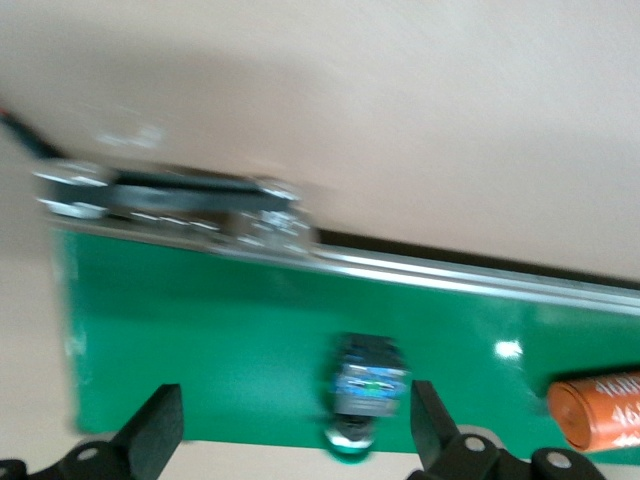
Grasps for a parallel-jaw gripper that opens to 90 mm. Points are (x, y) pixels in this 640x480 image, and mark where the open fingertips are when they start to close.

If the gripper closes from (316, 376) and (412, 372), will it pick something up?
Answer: Yes

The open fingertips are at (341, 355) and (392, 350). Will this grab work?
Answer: No

